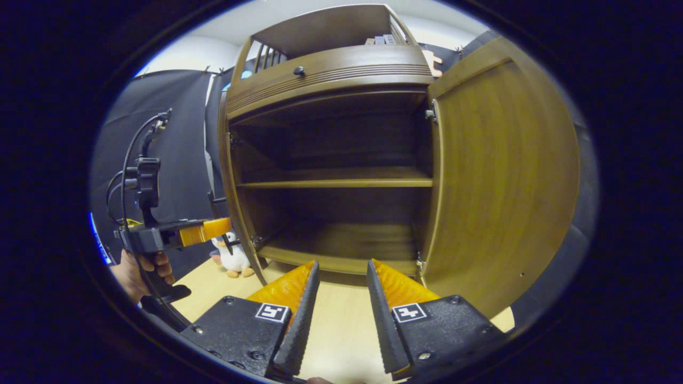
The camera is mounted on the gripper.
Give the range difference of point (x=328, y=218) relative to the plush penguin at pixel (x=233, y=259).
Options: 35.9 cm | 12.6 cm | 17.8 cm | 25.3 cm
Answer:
25.3 cm
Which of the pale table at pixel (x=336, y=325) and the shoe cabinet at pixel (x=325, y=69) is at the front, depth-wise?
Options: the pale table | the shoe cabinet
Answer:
the shoe cabinet
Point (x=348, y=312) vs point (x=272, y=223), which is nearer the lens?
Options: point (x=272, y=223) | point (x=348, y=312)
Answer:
point (x=348, y=312)
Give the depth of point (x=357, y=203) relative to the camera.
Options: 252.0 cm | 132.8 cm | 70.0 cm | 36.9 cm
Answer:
70.0 cm
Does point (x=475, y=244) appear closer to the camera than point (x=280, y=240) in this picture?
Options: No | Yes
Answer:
Yes
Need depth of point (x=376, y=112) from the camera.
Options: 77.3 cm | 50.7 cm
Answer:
50.7 cm
